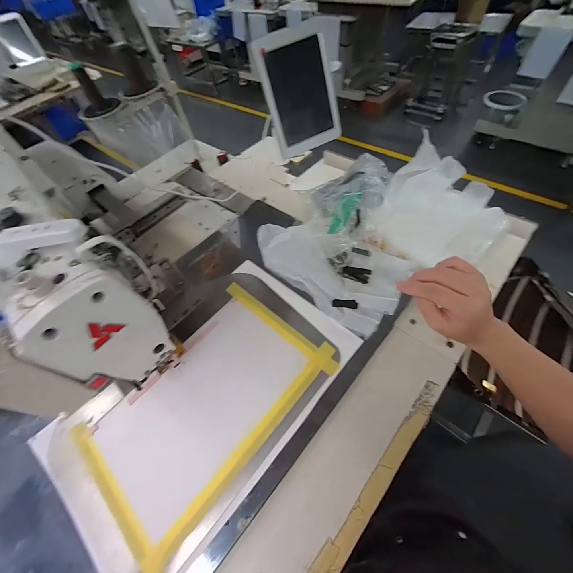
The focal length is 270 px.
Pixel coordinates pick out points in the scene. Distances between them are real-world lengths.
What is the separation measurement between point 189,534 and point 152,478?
0.18 m

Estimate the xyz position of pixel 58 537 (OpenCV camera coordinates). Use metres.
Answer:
(-0.299, 0.328, 0.350)

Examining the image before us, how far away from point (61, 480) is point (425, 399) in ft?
1.81

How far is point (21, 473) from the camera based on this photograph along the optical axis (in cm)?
39.8

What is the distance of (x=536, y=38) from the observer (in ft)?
4.58

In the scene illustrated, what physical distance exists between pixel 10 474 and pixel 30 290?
36.5cm

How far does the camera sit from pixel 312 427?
1.304ft

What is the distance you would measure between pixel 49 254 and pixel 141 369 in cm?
17.7

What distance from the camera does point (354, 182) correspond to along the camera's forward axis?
20.26 inches

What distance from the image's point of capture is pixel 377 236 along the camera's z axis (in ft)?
1.75

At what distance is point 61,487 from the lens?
1.253 feet

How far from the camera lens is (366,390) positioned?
428 mm

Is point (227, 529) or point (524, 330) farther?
point (524, 330)

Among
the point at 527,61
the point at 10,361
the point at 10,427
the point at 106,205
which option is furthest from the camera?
the point at 527,61

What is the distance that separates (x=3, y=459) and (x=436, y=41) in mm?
3082

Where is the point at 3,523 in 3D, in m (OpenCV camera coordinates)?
(-0.396, 0.331, 0.373)

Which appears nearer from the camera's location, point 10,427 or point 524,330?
point 10,427

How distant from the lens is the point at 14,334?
0.783 ft

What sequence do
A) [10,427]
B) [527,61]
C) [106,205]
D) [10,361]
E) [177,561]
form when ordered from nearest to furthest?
1. [10,361]
2. [177,561]
3. [10,427]
4. [106,205]
5. [527,61]

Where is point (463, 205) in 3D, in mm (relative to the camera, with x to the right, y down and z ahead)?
(363, -166, 547)

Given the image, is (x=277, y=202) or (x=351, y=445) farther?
(x=277, y=202)

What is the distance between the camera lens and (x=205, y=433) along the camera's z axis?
0.52 m

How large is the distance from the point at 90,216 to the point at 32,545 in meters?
0.69
